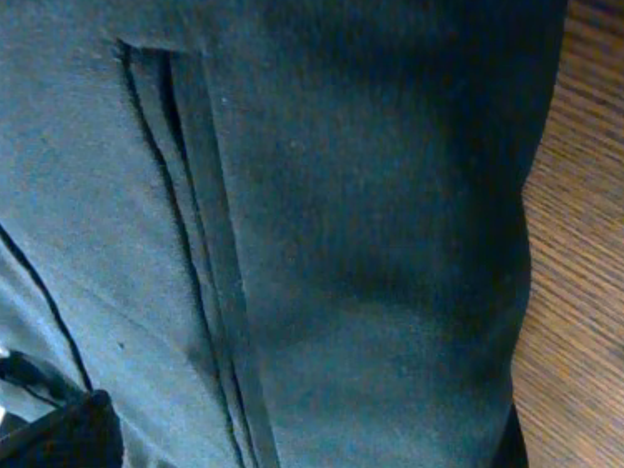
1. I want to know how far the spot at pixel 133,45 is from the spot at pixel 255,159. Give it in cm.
1.9 centimetres
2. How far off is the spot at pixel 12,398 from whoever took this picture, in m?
0.195 metres
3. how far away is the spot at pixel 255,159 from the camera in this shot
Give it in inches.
2.7 inches
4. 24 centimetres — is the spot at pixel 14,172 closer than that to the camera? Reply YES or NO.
YES
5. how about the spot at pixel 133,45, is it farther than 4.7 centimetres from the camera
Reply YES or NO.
YES
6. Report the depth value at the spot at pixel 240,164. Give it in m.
0.069 metres
